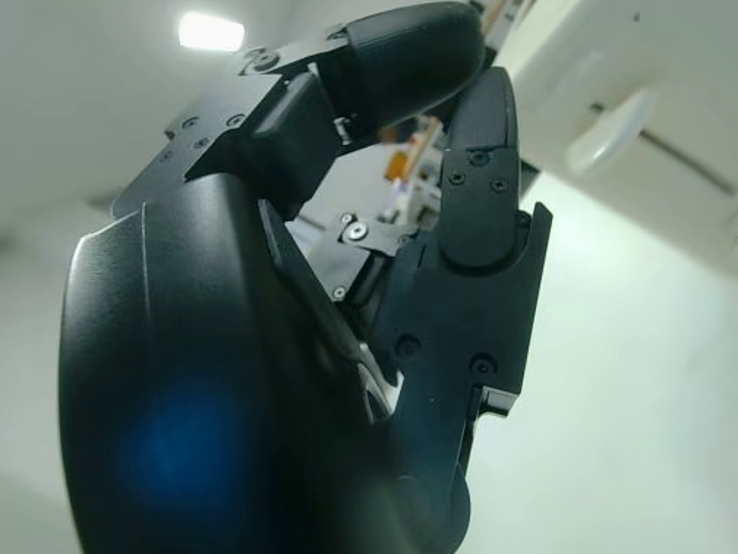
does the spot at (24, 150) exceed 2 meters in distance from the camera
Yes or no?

yes

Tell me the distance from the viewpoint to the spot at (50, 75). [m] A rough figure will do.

roughly 2.4 meters

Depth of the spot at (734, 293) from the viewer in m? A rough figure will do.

roughly 0.2 meters

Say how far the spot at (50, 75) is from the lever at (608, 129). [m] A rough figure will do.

roughly 3.0 meters

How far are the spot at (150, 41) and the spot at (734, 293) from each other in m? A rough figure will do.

roughly 3.2 meters

